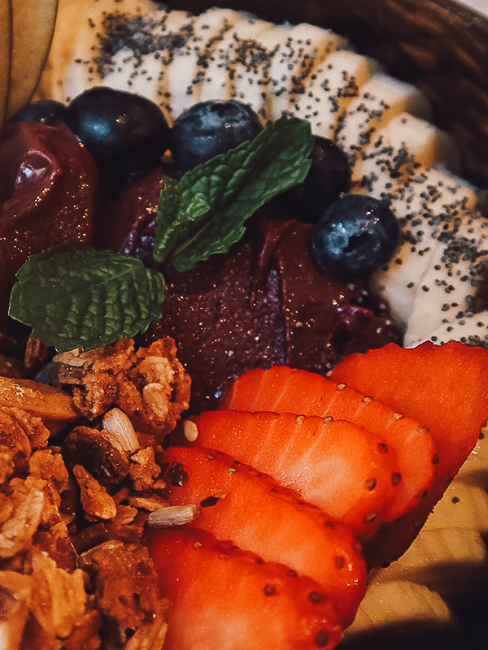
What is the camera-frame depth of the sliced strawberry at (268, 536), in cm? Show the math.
Edges: (164, 455), (366, 589)
Real size across the view ~ 3.1 cm
Apparent size = sqrt((366 - 164)**2 + (589 - 455)**2) = 242 px
Focal length ~ 1420 px
Distance = focal length * real size / apparent size = 1420 * 3.1 / 242 = 18.2 cm
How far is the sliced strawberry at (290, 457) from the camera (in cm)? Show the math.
Edges: (204, 412), (395, 518)
Real size across the view ~ 2.9 cm
Apparent size = sqrt((395 - 204)**2 + (518 - 412)**2) = 218 px
Distance = focal length * real size / apparent size = 1420 * 2.9 / 218 = 18.9 cm
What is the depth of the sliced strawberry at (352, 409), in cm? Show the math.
Edges: (250, 369), (424, 496)
Real size across the view ~ 3.0 cm
Apparent size = sqrt((424 - 250)**2 + (496 - 369)**2) = 215 px
Distance = focal length * real size / apparent size = 1420 * 3.0 / 215 = 19.8 cm
